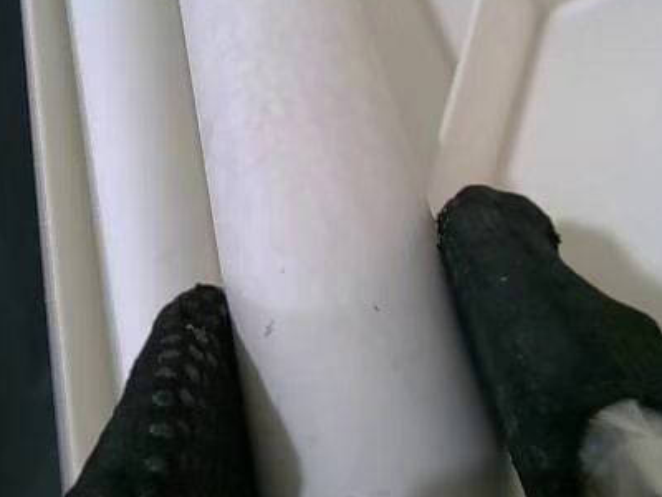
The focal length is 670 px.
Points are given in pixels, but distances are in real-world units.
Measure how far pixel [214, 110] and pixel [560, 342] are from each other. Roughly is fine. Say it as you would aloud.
six centimetres

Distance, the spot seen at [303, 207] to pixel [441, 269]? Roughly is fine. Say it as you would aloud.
two centimetres

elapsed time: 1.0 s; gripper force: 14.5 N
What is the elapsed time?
The elapsed time is 1.0 s.

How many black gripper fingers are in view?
Two

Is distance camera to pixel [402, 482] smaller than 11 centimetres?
yes

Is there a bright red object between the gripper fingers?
No, there isn't.

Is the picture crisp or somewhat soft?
The picture is somewhat soft and blurry, with little fine detail.

